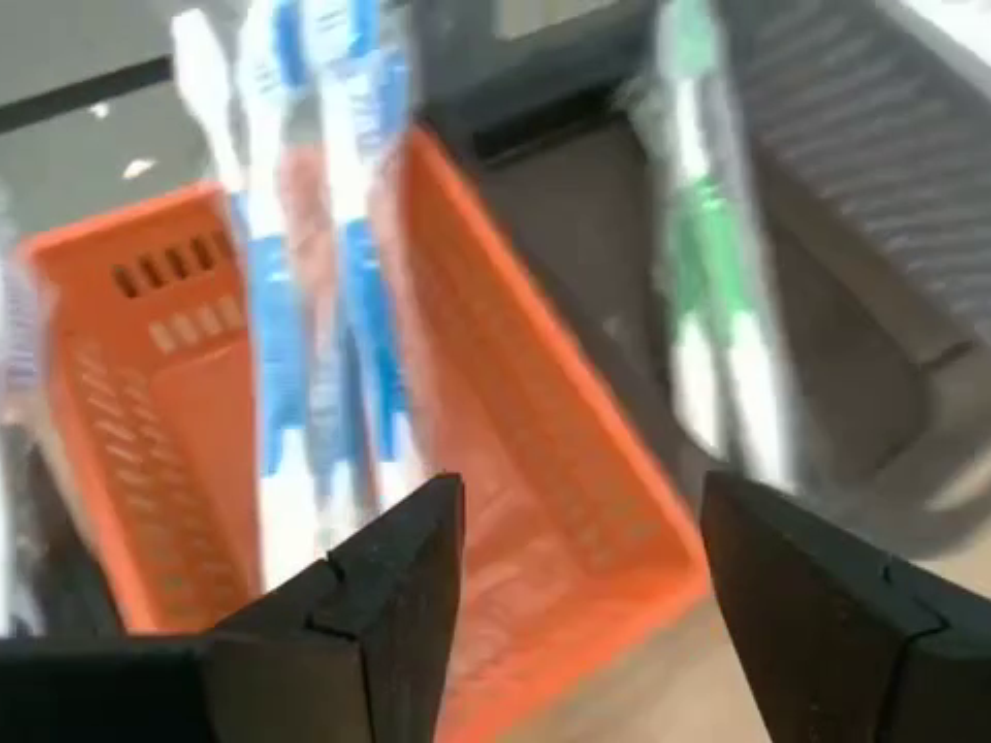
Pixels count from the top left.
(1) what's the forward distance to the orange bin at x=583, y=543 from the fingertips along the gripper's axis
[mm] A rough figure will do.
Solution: About 69 millimetres.
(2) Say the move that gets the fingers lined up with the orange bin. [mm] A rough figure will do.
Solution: Right 9 millimetres / down 56 millimetres.
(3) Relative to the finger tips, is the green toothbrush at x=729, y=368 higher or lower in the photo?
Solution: Higher.
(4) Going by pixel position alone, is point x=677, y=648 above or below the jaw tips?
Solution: Below.
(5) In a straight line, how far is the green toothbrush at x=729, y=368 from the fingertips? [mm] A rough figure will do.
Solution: About 114 millimetres.
